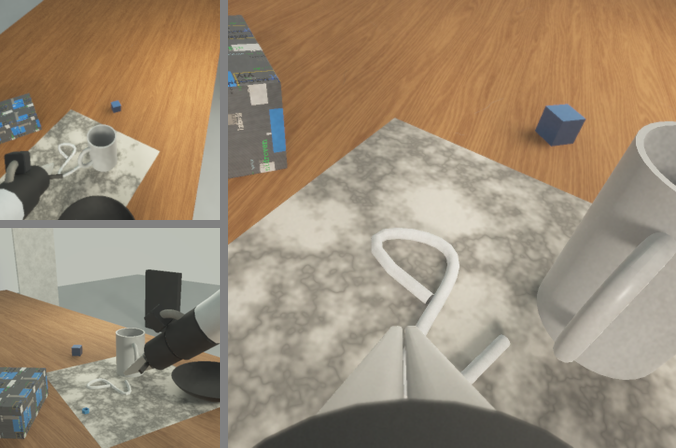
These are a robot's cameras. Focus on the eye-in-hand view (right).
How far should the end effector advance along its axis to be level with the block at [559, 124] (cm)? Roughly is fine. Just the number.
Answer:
20
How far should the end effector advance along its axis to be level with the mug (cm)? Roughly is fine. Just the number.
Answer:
3
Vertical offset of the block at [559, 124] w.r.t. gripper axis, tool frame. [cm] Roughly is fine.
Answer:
10 up
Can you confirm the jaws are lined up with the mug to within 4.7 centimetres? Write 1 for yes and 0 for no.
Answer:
0
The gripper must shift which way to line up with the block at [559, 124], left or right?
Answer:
right
